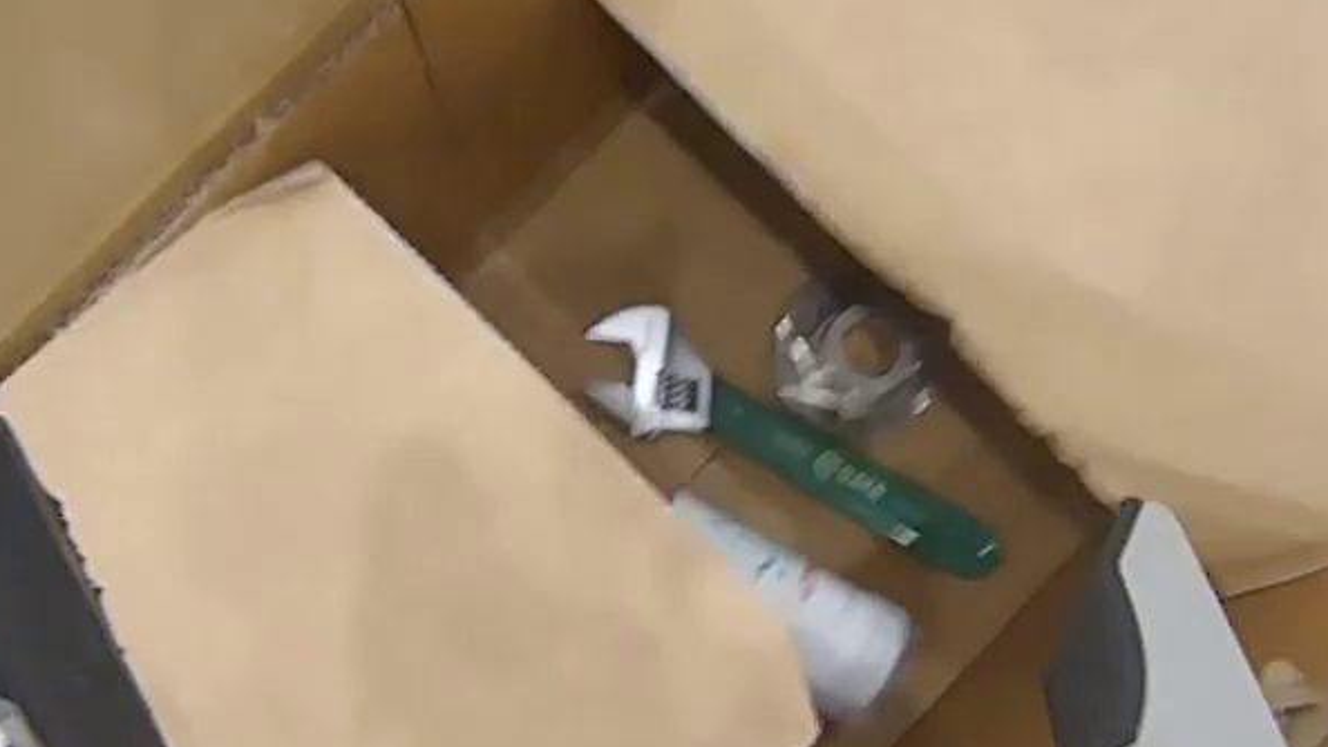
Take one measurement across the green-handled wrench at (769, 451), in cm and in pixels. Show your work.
Physical size ≈ 14.0 cm
Endpoints: (588, 331), (955, 575)
Size in pixels = sqrt((955 - 588)^2 + (575 - 331)^2) = 441 px
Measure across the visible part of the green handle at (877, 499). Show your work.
Physical size ≈ 10.0 cm
Endpoints: (712, 407), (995, 565)
Size in pixels = sqrt((995 - 712)^2 + (565 - 407)^2) = 324 px
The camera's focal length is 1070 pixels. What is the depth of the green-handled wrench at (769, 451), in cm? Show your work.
Distance = focal length * physical size / size in pixels = 1070 * 14.0 / 441 = 34.0 cm
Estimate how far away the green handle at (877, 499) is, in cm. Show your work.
Distance = focal length * physical size / size in pixels = 1070 * 10.0 / 324 = 33.0 cm
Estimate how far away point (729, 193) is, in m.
0.356
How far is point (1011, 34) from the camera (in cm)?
23.0
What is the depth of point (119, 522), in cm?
20.8
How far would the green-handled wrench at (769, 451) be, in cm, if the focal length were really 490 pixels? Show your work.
Distance = focal length * physical size / size in pixels = 490 * 14.0 / 441 = 15.6 cm
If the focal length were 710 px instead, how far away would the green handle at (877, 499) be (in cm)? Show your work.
Distance = focal length * physical size / size in pixels = 710 * 10.0 / 324 = 21.9 cm
